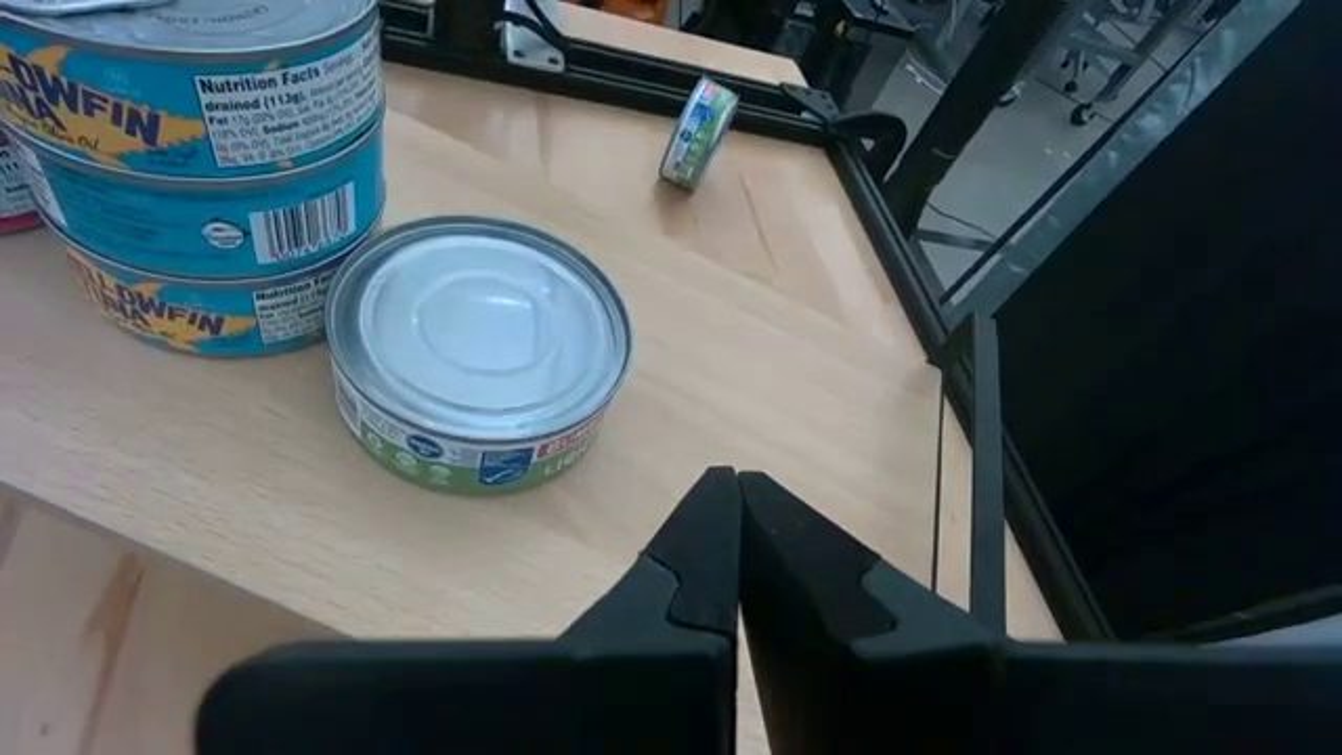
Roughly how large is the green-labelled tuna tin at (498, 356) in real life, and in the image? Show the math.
Physical span ≈ 7.9 cm
Edge pixels: (332, 356), (628, 356)
Span in the image = 628 − 332 = 296 px
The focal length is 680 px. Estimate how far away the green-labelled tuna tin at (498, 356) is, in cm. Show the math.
Depth = focal length × physical span / span in the image = 680 × 7.9 / 296 = 18.1 cm
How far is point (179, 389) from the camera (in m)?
0.18
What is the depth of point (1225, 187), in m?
1.08
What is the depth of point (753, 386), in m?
0.26
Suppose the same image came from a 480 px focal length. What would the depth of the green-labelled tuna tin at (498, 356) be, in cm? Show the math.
Depth = focal length × physical span / span in the image = 480 × 7.9 / 296 = 12.8 cm
